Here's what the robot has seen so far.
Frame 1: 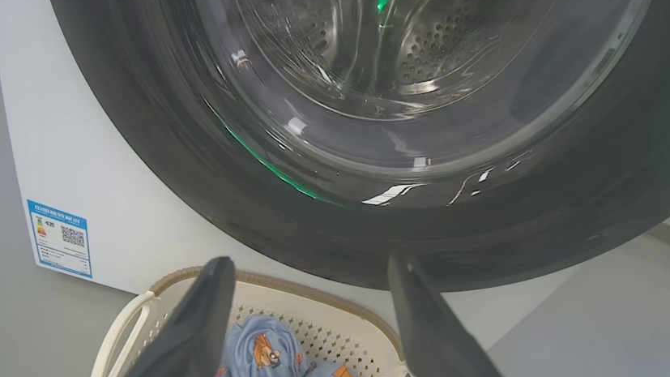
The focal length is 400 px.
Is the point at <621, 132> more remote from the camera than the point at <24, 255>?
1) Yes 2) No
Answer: 2
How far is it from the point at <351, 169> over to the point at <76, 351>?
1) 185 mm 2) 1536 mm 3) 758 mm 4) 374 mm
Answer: 4
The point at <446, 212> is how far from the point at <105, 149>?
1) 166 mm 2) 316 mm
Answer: 2
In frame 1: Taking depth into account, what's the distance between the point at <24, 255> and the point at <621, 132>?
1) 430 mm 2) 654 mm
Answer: 2
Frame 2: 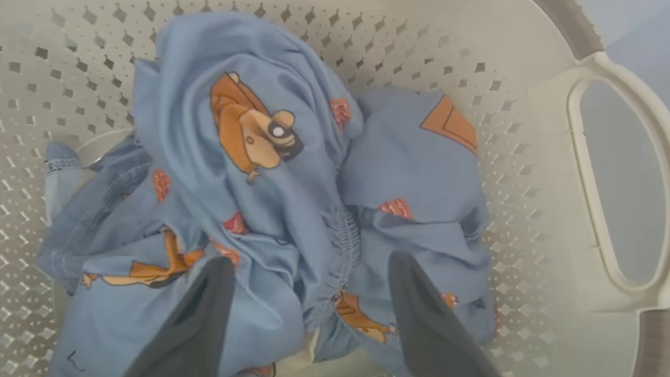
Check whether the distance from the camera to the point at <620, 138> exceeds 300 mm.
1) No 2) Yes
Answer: 1
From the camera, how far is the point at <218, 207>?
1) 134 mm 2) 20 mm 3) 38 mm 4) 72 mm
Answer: 1
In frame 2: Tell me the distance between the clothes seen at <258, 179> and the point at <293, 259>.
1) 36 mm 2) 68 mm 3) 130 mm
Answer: 1
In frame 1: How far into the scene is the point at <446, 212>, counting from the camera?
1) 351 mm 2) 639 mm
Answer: 1
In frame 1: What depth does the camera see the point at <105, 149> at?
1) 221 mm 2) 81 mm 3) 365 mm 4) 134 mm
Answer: 3
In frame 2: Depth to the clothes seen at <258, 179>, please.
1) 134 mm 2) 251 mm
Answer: 1
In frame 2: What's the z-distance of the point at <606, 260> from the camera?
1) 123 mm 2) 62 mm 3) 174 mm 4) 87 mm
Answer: 3
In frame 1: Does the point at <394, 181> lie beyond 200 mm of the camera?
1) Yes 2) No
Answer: 1
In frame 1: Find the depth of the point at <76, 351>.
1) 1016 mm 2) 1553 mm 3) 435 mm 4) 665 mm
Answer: 3
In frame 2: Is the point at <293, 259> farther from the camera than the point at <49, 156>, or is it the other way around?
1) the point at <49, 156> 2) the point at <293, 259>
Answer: 1
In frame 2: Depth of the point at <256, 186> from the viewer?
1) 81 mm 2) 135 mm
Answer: 2
